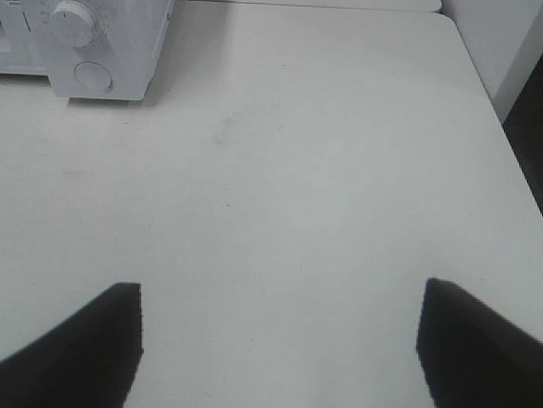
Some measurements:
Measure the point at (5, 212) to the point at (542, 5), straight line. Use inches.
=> 22.2 in
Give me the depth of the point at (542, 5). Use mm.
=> 489 mm
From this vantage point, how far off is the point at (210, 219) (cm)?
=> 44.0 cm
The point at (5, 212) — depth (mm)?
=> 436 mm
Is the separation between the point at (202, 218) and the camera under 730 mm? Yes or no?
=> Yes
